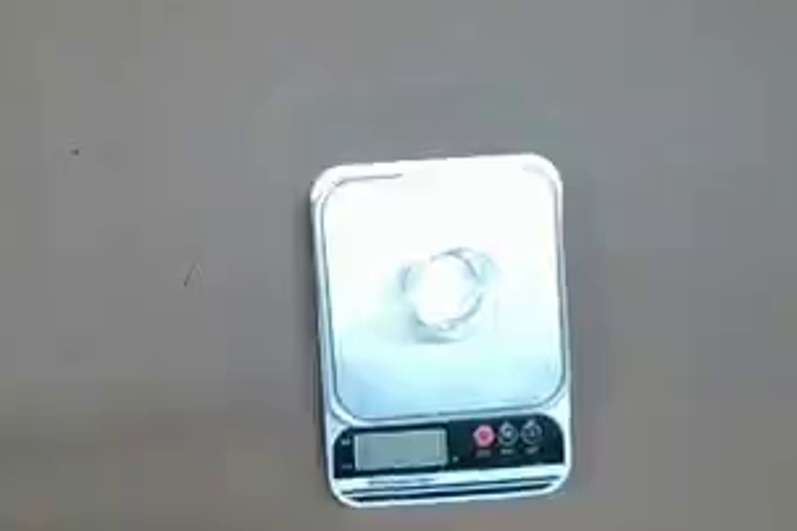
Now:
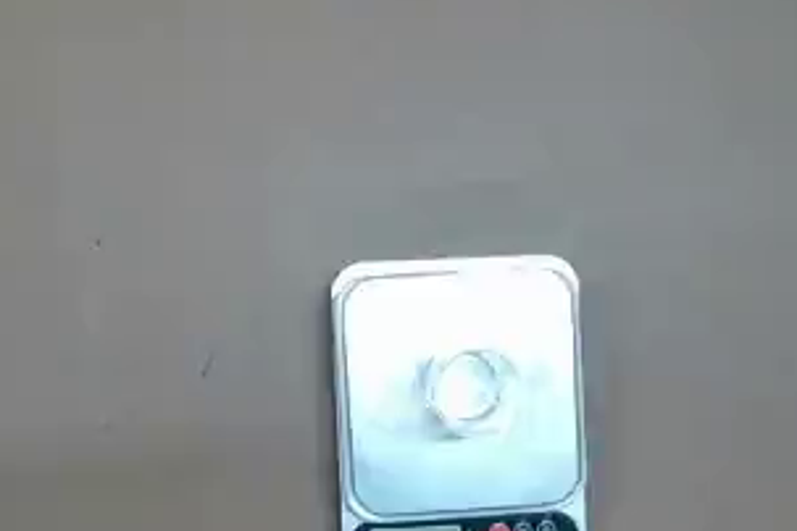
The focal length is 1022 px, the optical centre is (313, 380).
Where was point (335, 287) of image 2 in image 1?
[314, 192]
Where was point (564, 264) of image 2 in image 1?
[546, 162]
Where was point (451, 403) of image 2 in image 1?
[432, 305]
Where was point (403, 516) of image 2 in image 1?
[387, 420]
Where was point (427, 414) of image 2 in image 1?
[408, 316]
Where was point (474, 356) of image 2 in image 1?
[455, 256]
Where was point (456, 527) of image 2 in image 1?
[440, 430]
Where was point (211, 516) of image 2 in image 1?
[196, 425]
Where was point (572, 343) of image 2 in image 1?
[554, 242]
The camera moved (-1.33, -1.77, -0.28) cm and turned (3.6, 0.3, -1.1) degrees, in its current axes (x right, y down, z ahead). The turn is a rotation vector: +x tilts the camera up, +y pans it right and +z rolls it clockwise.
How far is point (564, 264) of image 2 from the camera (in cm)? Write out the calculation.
In image 1: (546, 162)
Lens distortion: small
Without the rotation = (546, 162) rotated by (-3.6, -0.3, 1.1) degrees = (541, 233)
Parallax in y = 233 - 264 = -31 px
Pixels from centre = 233 - 380 = -147 px
Depth = (focal length * move down - pixels from centre * move ahead) / parallax = (1022 * (-1.77) - (-147) * (-0.28)) / (-31) = (-1808.94 - 41.16) / (-31) = -1850.1 / (-31) = 59.7 cm
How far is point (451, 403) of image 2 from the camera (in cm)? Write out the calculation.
In image 1: (432, 305)
Lens distortion: small
Without the rotation = (432, 305) rotated by (-3.6, -0.3, 1.1) degrees = (427, 372)
Parallax in y = 372 - 403 = -31 px
Pixels from centre = 372 - 380 = -8 px
Depth = (focal length * move down - pixels from centre * move ahead) / parallax = (1022 * (-1.77) - (-8) * (-0.28)) / (-31) = (-1808.94 - 2.24) / (-31) = -1811.18 / (-31) = 58.4 cm
